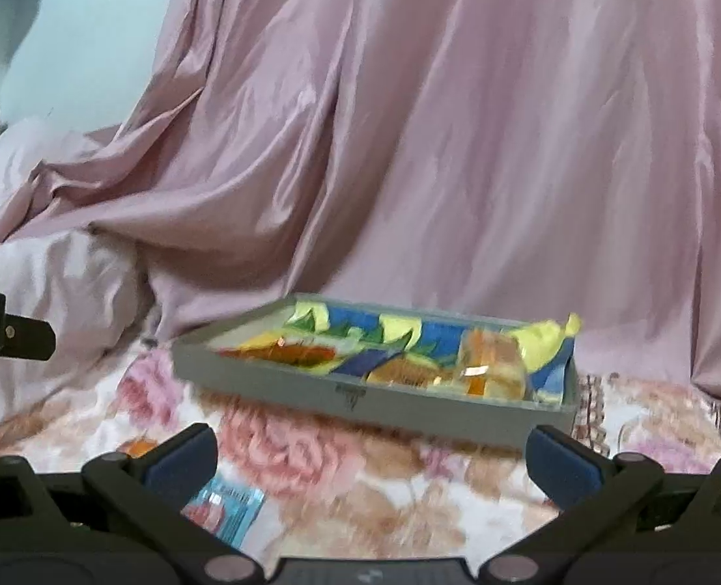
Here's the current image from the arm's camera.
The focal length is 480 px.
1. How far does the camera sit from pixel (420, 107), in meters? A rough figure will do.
I'd say 0.69 m.
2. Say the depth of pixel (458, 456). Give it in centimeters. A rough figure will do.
35 cm.
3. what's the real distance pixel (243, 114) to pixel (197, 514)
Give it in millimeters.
They're about 547 mm apart.
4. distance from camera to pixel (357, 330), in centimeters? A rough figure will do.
60 cm from the camera.
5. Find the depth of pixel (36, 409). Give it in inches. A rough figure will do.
It's about 16 in away.
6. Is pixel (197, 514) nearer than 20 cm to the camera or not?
No.
